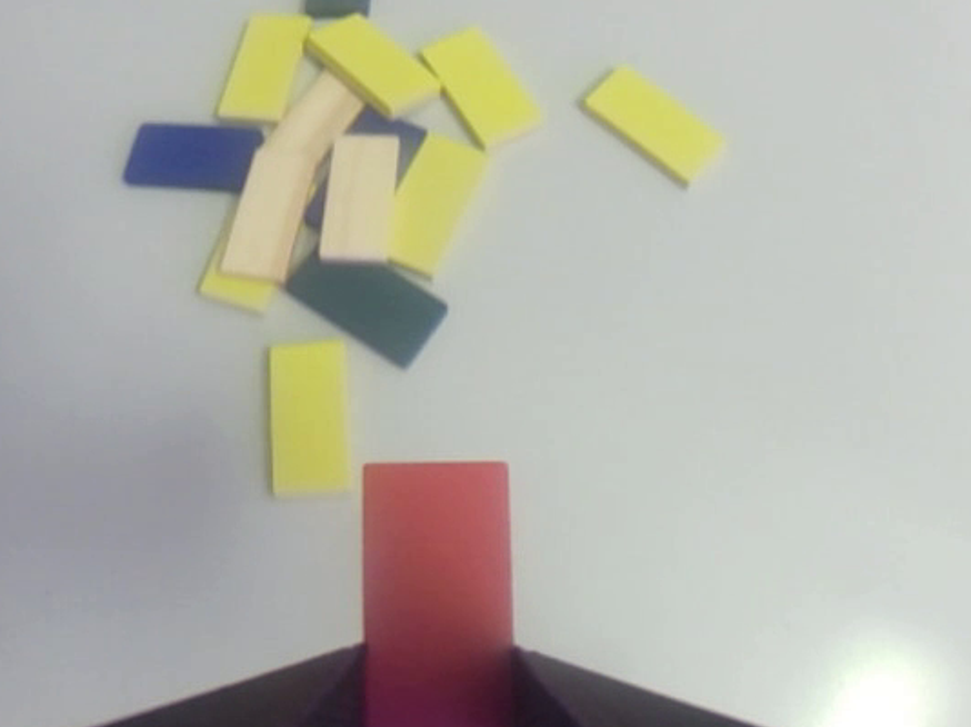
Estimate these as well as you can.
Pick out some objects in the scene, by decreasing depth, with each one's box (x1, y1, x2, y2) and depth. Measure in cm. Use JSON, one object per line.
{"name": "yellow block", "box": [216, 15, 311, 124], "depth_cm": 24.3}
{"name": "blue block", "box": [124, 124, 264, 193], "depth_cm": 24.0}
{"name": "yellow block", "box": [420, 29, 540, 149], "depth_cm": 24.0}
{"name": "yellow block", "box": [307, 15, 440, 118], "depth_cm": 24.0}
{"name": "yellow block", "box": [584, 65, 724, 185], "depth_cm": 24.0}
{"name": "light wooden block", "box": [265, 71, 364, 160], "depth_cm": 24.0}
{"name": "yellow block", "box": [387, 133, 487, 278], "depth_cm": 23.4}
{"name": "yellow block", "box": [198, 222, 280, 314], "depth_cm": 23.1}
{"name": "dark green block", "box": [285, 254, 447, 369], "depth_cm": 23.0}
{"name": "light wooden block", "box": [318, 134, 400, 262], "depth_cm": 23.0}
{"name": "light wooden block", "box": [218, 145, 316, 284], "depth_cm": 22.9}
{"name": "yellow block", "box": [269, 340, 353, 496], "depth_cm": 22.6}

